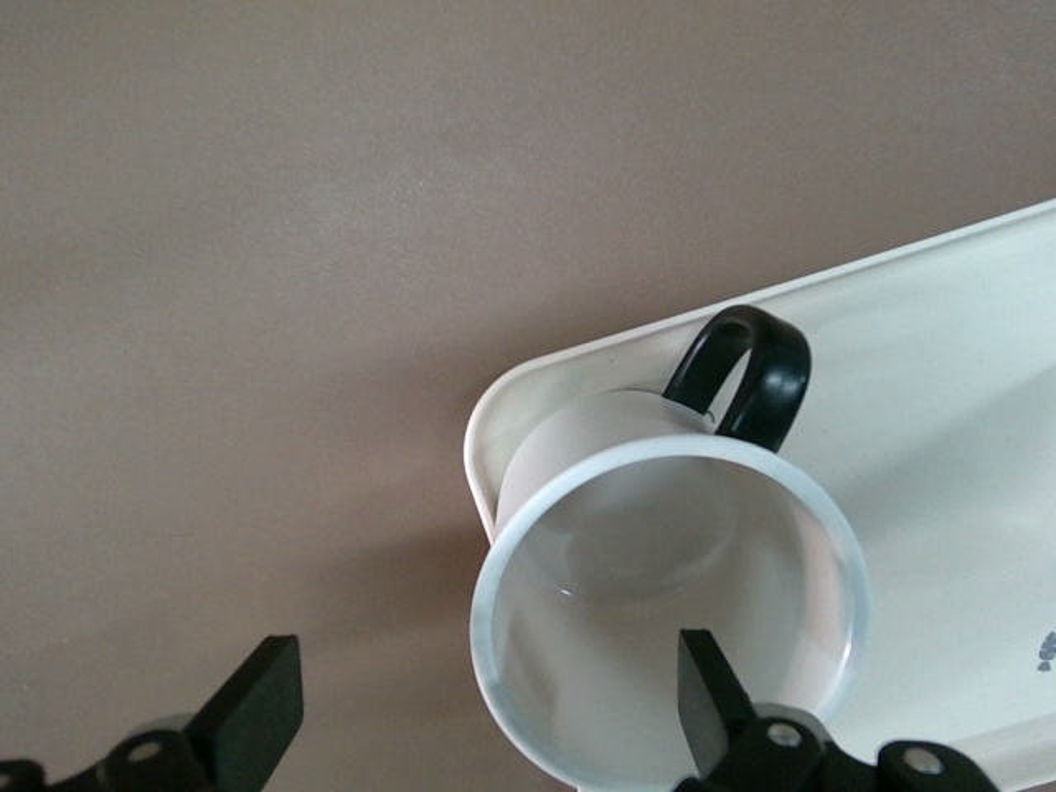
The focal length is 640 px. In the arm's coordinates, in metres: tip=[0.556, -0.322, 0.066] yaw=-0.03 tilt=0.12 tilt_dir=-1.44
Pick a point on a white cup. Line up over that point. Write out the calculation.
White cup: pixel (660, 546)
Where the gripper would land: (493, 644)
Offset right in the image ~ 0.059 m
Offset up in the image ~ -0.008 m (measured parallel to the ground, though from here the point appears above the landing spot)
Image right, in the arm's axes = (cos(yaw), sin(yaw)) = (cos(-0.03), sin(-0.03)) = (1.000, -0.030)
Image up, in the arm's axes = (-sin(yaw), cos(yaw)) = (0.030, 1.000)
Move = offset right * image right + offset up * image up = 0.059 * (1.000, -0.030) + (-0.008) * (0.030, 1.000) = (0.059, -0.010) m
Goal = tip + move = (0.556, -0.322) + (0.059, -0.010) = (0.615, -0.332) m
Distance to move = sqrt(0.059**2 + (-0.010)**2) = 0.060 m
Already lined up (within 0.02 m)? 0.060 >= 0.02, so no
